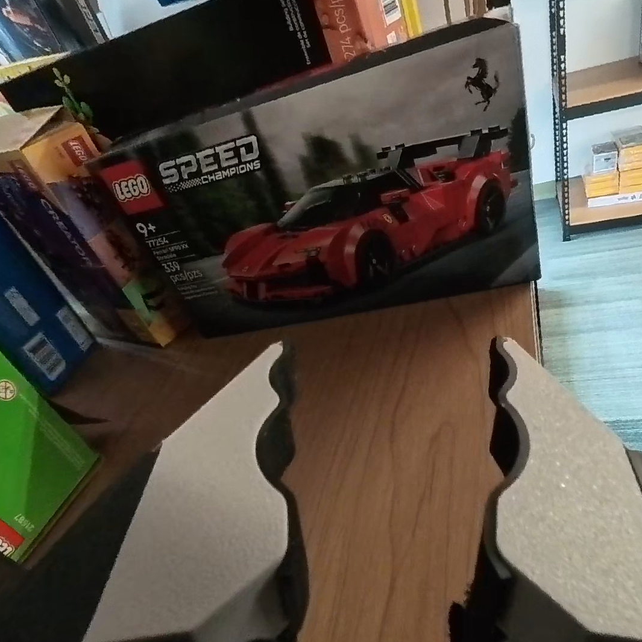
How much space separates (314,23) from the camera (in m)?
0.317

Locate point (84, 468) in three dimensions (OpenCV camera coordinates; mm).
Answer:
(-141, 93, 312)

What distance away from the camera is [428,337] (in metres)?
0.300

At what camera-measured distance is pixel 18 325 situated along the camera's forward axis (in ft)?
1.322

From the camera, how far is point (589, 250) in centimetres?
242.8

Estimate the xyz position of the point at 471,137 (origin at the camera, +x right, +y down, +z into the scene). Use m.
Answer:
(0.084, -0.097, 0.270)

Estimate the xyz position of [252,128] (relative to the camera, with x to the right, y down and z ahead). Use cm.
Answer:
(-3.4, -10.4, 30.1)

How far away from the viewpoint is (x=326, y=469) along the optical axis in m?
0.240

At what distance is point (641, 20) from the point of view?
2463 mm

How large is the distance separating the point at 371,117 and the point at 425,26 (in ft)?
1.229

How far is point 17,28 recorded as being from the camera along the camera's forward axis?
53.9cm

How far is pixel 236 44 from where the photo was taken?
0.336m

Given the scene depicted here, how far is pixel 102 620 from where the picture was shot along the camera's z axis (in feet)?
0.206
